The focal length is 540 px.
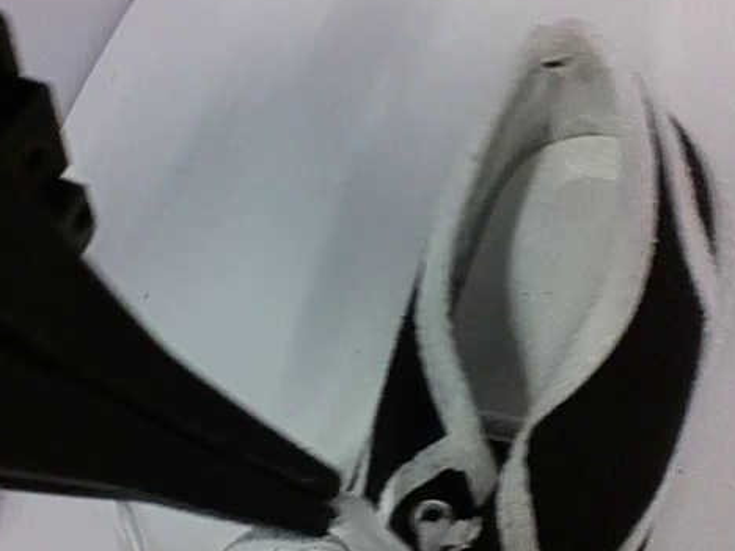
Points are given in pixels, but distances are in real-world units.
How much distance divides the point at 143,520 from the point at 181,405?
8.71 inches

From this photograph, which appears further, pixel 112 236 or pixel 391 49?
pixel 112 236

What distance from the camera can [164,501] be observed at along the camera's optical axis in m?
0.07

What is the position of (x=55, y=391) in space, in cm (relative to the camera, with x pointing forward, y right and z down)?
(6.0, -4.0, 1.4)

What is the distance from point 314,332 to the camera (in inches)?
8.59

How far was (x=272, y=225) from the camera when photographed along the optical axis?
25.6 centimetres

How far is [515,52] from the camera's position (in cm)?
20.9

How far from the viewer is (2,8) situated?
450mm

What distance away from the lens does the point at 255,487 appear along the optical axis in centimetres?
7.6

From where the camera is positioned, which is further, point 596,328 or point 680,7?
point 680,7

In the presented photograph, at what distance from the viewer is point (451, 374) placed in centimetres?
10.7

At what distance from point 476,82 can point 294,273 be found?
0.375ft

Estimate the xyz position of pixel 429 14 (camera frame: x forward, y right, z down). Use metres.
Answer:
(0.247, 0.031, -0.130)

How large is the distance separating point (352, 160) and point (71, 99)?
48.1 centimetres

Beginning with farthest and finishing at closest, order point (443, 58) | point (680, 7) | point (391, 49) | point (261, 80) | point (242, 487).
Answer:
1. point (261, 80)
2. point (391, 49)
3. point (443, 58)
4. point (680, 7)
5. point (242, 487)

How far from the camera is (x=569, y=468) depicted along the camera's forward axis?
86 mm

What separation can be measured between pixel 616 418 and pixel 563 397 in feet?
0.04

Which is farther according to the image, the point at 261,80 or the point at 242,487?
the point at 261,80

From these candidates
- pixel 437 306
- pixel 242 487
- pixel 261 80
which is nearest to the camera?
pixel 242 487

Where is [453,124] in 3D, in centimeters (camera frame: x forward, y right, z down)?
(21.5, 3.5, -6.2)

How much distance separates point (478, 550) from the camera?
0.09 meters

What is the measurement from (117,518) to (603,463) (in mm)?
264

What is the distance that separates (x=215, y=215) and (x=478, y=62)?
158 mm
